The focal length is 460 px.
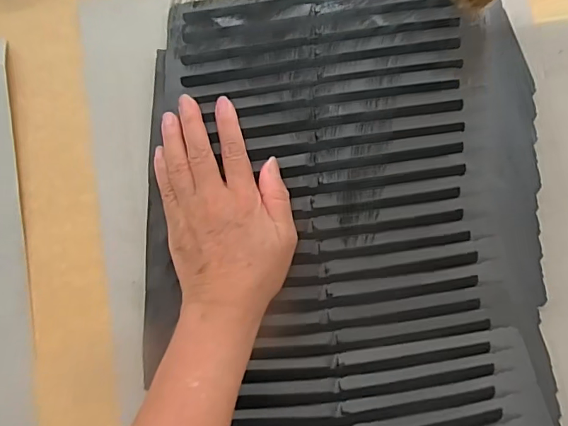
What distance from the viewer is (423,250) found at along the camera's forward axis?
36.8 cm

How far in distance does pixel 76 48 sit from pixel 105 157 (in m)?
0.10

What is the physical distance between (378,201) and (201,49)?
18.8cm

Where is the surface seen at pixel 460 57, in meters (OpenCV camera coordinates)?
(0.138, -0.125, 0.365)

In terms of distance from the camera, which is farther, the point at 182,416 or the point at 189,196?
the point at 189,196

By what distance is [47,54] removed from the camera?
37.6cm

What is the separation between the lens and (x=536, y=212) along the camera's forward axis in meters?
0.36

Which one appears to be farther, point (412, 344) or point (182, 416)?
point (412, 344)

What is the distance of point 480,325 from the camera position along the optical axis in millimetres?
368

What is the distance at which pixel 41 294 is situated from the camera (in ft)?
1.21

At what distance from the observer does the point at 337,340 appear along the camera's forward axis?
0.36 meters

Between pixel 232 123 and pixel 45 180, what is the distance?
0.17 m

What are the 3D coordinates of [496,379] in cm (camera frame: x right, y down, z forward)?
(15.6, 12.1, 36.9)

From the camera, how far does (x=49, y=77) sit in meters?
0.38

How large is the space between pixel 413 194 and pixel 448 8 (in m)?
0.15

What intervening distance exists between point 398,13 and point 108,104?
0.25m

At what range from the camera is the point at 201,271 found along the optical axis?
33.5cm

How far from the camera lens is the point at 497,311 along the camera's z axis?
36.8cm

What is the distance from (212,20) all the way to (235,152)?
11.5 cm

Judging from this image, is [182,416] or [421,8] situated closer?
[182,416]

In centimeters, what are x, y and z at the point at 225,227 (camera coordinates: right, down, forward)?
(-4.4, 0.8, 33.7)
